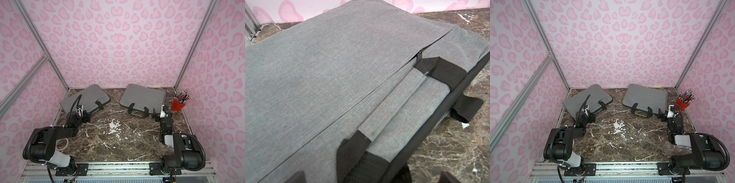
Estimate the distance between the camera and the black handle strap located at column 360, row 167. Tell me briefly.
=> About 12.0 centimetres from the camera.
How far do I shift left or right to line up with the black handle strap located at column 360, row 167? Tell me briefly.
=> Estimate: 1.0 centimetres left.
